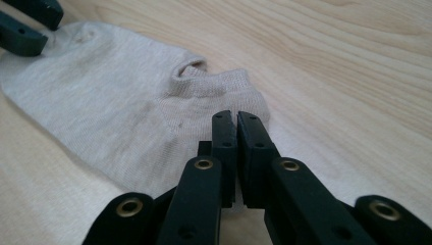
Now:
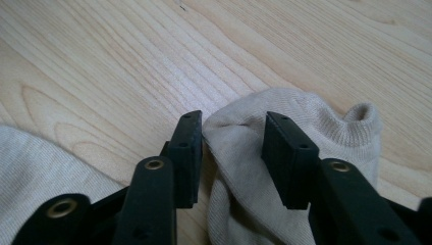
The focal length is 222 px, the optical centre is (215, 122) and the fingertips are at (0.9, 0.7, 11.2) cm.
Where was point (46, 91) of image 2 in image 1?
[112, 8]
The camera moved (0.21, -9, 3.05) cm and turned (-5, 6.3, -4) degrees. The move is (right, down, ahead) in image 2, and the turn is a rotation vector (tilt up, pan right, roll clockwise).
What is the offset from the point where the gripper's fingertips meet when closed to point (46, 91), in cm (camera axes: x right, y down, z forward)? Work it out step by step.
Same point in image 1: (112, 8)
Lens distortion: small
Corrected for the turn = (112, 8) rotated by (5, -6.3, 4) degrees = (84, -34)
Shift in y = -34 - 91 = -125 px
Pixels from centre = -34 - 122 = -156 px
Depth = (focal length * move down - pixels from centre * move ahead) / shift = (222 * (-9) - (-156) * 3.05) / (-125) = (-1998 - (-475.8)) / (-125) = -1522.2 / (-125) = 12.2 cm
Right of the camera = (x - centre x) * depth / focal length = (46 - 215) * 12.2 / 222 = -9.3 cm
Down from the camera = (y - centre y) * depth / focal length = (91 - 122) * 12.2 / 222 = -1.7 cm
From the fingertips = (right, down, depth) - fingertips = (-9.3, -1.7, 12.2) - (0.9, 0.7, 11.2) = (-10.2, -2.4, 1.0) cm
Would closing now pinch that exact spot? no
